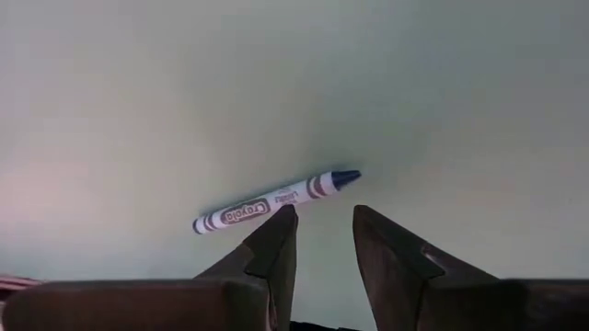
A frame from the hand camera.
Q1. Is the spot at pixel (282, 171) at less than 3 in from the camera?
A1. No

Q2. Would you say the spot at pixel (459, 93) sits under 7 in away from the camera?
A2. Yes

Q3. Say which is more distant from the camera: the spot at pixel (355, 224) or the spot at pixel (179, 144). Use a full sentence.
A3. Comparing the spot at pixel (179, 144) and the spot at pixel (355, 224), the more distant object is the spot at pixel (179, 144).

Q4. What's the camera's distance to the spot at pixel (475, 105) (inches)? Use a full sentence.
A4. Judging by eye, the spot at pixel (475, 105) is 3.7 in from the camera.

